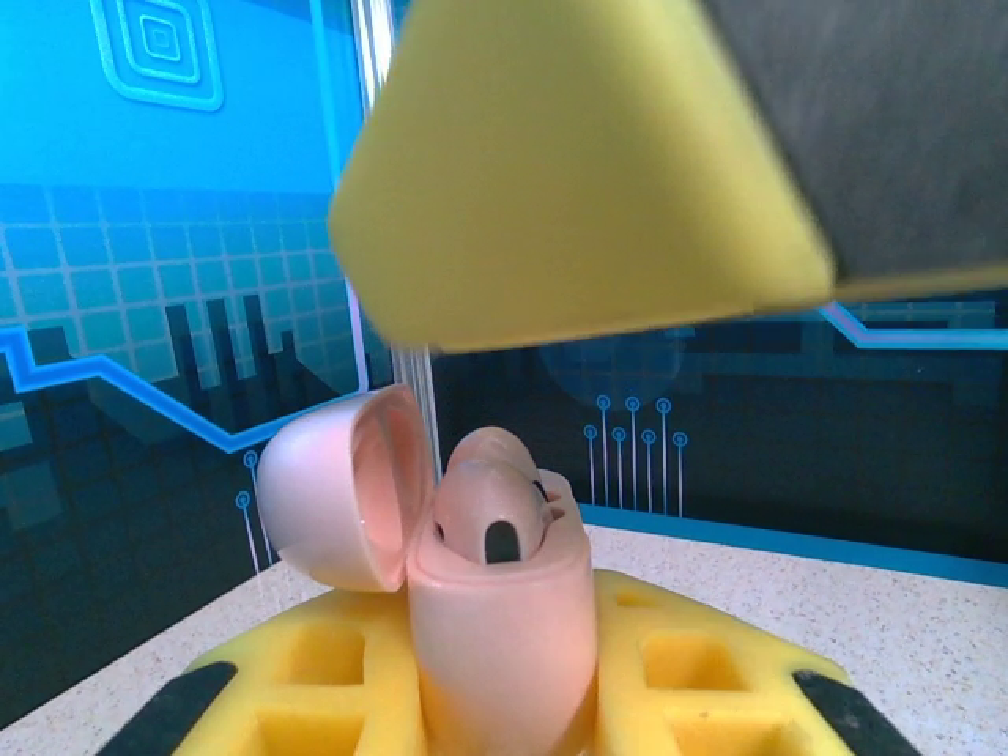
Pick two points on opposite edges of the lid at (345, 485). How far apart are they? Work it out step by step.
True size ≈ 2.1 cm
Endpoints: (326, 407), (372, 591)
Size in the image = √((372 − 326)² + (591 − 407)²) = 190 px
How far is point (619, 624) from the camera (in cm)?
6.9
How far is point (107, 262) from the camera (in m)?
0.52
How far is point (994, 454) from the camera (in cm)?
55.9
